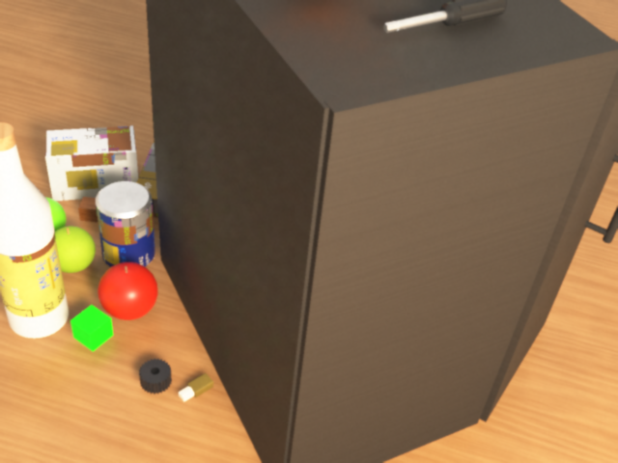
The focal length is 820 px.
From where this photo was taken, how far away is the block at column 88, row 209, in cm? No need to be exact. Digits only.
120

From where this photo was taken, how far away is the can at column 126, row 224, in cm? No need to be exact. Digits only.
109

From where this photo was taken, how far away is the spot at column 186, row 308, in cm? No need to be exact. Digits only.
110

From where this photo was taken, how far away is the gear at column 154, row 376, in cm? No need to be exact. Digits only.
100

